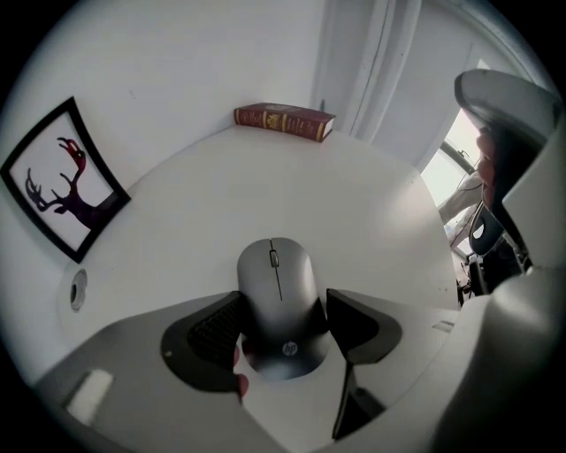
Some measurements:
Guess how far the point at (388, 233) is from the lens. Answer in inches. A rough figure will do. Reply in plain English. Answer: The camera is separated from the point at (388, 233) by 6 in.
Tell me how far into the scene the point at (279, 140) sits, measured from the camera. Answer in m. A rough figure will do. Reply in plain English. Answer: The z-distance from the camera to the point at (279, 140) is 0.29 m.
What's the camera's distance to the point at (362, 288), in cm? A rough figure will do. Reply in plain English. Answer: From the lens, the point at (362, 288) is about 12 cm away.
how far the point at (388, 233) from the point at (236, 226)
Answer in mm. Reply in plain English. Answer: A string stretched from the point at (388, 233) to the point at (236, 226) would measure 203 mm.
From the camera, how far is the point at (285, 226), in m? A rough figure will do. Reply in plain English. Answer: The range from the camera to the point at (285, 226) is 0.15 m.
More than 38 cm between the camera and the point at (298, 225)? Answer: No
